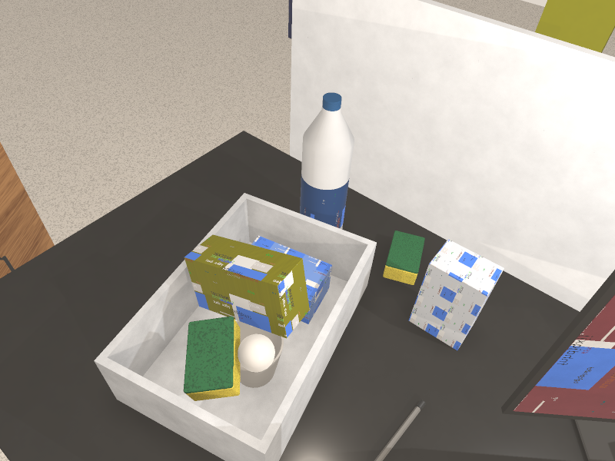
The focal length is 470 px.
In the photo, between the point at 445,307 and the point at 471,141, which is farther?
the point at 471,141

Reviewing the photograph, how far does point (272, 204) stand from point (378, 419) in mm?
396

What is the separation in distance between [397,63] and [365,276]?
20.33 inches

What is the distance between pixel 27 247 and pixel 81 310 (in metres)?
1.080

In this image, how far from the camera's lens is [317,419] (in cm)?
69.9

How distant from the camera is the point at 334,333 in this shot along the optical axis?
707mm

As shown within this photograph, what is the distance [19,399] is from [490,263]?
0.739 meters

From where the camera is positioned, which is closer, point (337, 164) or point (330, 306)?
point (337, 164)

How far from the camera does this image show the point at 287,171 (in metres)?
1.095

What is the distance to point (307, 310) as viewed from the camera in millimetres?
706

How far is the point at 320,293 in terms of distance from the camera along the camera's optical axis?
2.638 feet

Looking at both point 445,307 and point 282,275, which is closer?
point 282,275

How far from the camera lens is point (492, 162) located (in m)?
1.026

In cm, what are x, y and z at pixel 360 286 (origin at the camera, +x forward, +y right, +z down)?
(80.2, 9.2, 9.7)

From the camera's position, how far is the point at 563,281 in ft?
3.540

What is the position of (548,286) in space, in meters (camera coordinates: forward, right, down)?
(1.115, 0.574, 0.135)

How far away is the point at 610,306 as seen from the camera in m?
0.412
